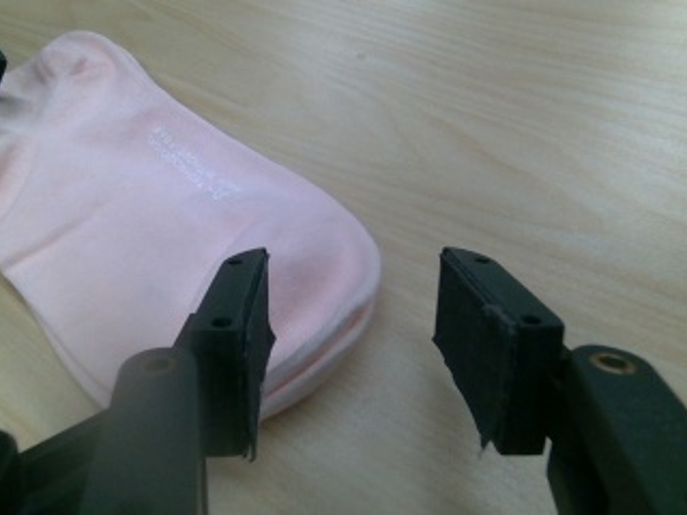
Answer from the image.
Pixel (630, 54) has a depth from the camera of 19.1 centimetres.
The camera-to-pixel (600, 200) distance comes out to 15.0 centimetres.
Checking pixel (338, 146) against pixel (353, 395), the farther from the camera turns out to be pixel (338, 146).
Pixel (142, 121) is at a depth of 16.5 centimetres.
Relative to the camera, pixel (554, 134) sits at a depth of 16.6 centimetres.
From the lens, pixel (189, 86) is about 18.4 centimetres away.
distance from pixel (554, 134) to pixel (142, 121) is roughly 14.6 centimetres
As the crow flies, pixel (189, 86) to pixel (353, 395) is 14.0 centimetres.
